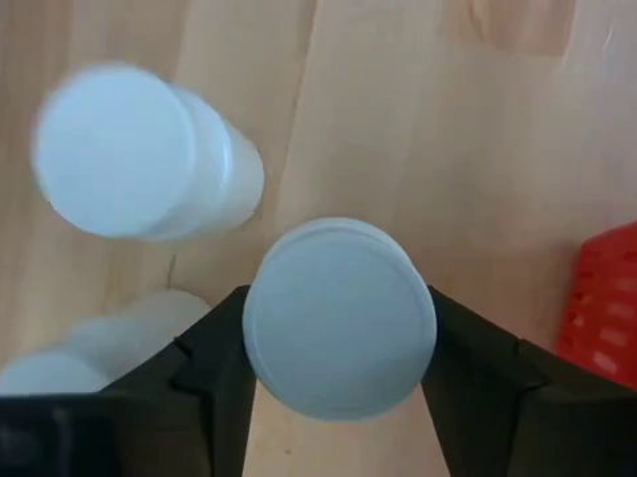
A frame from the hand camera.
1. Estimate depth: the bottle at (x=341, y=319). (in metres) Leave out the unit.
0.088
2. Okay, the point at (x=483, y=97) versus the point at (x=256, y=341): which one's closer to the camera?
point at (x=256, y=341)
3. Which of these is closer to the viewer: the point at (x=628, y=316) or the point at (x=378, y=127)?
point at (x=628, y=316)
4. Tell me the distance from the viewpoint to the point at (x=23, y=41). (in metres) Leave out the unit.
0.158
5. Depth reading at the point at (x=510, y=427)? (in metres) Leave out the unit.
0.066
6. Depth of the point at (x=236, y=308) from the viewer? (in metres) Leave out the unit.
0.090
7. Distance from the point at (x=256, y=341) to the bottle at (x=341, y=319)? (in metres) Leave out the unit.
0.017
